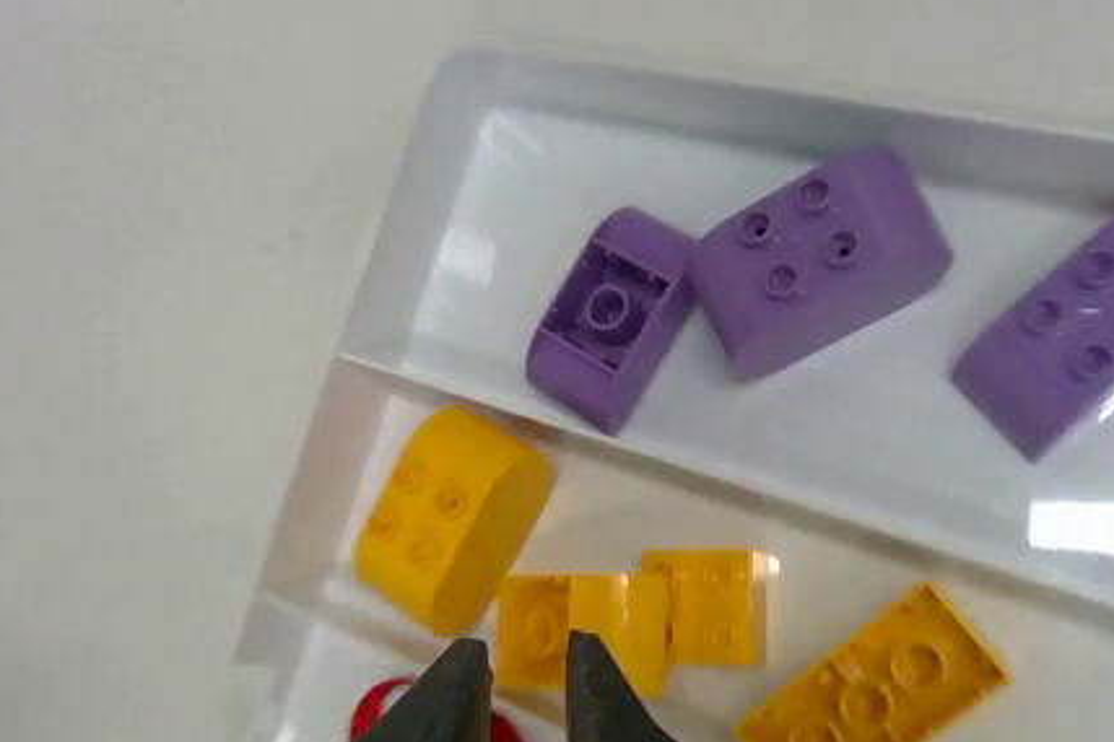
### After img = np.flipud(img), which side of the purple brick seen at (624,299) is the purple lego seen at (837,247) on, left or right?
right

### Which direction, left or right, must x grow across the image so that the purple brick seen at (624,299) gets a larger x than the purple lego seen at (837,247)?
left

